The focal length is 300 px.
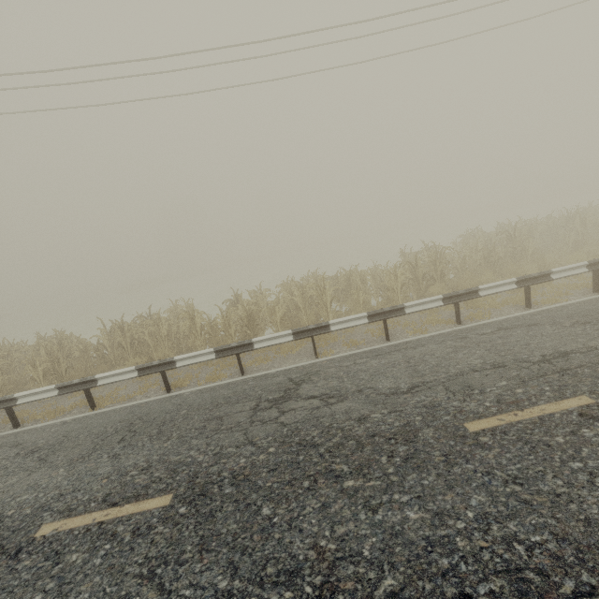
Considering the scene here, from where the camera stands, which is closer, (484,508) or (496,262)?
(484,508)

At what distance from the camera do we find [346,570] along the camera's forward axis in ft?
8.95

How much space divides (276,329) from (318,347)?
5.64 feet

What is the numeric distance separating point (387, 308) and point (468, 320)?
101 inches

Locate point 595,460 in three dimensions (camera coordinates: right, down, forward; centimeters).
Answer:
(320, 174, 323)

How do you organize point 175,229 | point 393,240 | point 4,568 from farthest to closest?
1. point 175,229
2. point 393,240
3. point 4,568

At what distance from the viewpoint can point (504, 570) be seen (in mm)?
2486

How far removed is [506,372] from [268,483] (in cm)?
434

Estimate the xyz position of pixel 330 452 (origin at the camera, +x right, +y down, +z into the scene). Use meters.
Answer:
(0.44, 2.14, 4.19)

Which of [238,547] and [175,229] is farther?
[175,229]

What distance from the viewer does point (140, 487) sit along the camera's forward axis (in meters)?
4.34

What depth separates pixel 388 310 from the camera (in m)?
7.72

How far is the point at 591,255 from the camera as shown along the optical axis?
11383 millimetres

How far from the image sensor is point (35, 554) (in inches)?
142

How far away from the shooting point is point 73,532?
380 centimetres

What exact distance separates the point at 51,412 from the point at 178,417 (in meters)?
4.84

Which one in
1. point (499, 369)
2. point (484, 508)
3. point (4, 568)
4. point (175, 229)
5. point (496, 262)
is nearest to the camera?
point (484, 508)

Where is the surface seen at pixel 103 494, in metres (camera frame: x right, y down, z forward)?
(-2.85, 2.84, 4.35)

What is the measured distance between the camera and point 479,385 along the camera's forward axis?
16.3 feet

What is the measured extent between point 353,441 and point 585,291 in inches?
353

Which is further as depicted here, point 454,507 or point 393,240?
point 393,240
